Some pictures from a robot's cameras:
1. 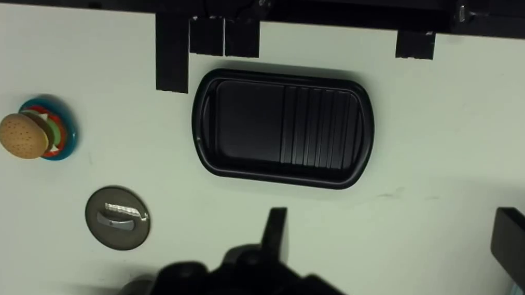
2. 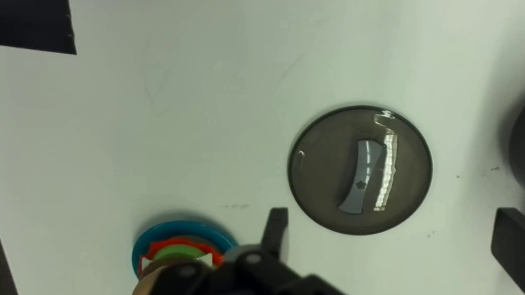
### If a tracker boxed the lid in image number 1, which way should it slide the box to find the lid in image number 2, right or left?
Right

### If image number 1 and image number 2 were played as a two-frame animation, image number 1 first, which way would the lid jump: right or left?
Right

